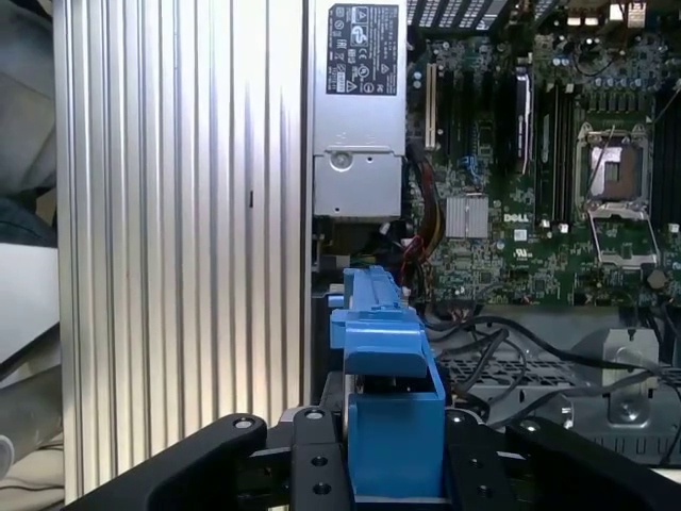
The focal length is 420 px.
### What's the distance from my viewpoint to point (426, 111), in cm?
43.2 centimetres

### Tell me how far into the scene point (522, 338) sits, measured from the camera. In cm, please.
45.9 centimetres

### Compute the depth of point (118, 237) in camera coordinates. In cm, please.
47.0 centimetres

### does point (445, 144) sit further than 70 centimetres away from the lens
No

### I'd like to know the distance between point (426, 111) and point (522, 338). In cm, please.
26.5 centimetres

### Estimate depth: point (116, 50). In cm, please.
46.1 centimetres

